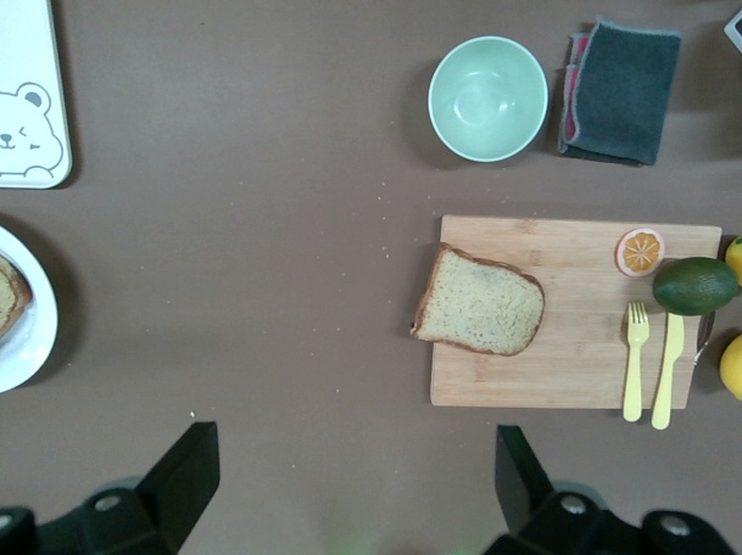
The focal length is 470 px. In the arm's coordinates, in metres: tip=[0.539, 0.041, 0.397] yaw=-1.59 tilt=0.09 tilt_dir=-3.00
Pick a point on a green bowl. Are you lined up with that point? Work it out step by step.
Green bowl: at (489, 85)
Spot straight below the gripper: (375, 246)
Gap right in the picture ≈ 0.124 m
Gap up in the picture ≈ 0.175 m
Picture right, in the arm's axes = (cos(yaw), sin(yaw)) = (cos(-1.59), sin(-1.59)) = (-0.019, -1.000)
Picture up, in the arm's axes = (-sin(yaw), cos(yaw)) = (1.000, -0.019)
Move = gap right × picture right + gap up × picture up = 0.124 × (-0.019, -1.000) + 0.175 × (1.000, -0.019) = (0.173, -0.127) m
Target = tip + move = (0.539, 0.041) + (0.173, -0.127) = (0.712, -0.086) m
Distance to move = √(0.173² + (-0.127)²) = 0.215 m
Lined up (within 0.02 m)? 0.215 ≥ 0.02, so no
